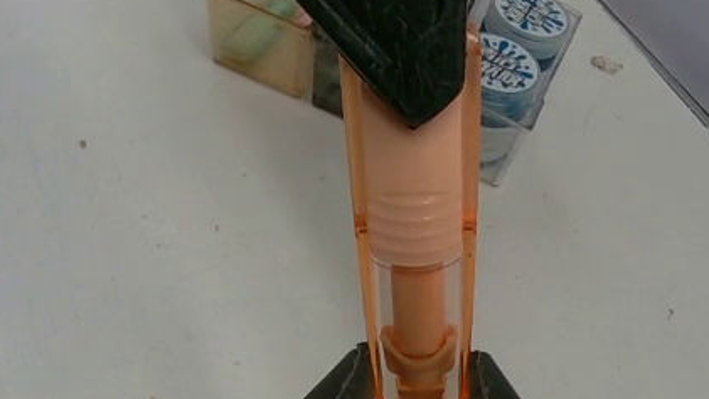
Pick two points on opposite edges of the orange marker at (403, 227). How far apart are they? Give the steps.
Physical size ≈ 2.4 cm
Edge pixels: (356, 227), (475, 227)
Apparent size = 475 − 356 = 119 px
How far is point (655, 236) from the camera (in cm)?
50.1
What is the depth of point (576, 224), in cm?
48.8
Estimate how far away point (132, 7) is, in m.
0.499
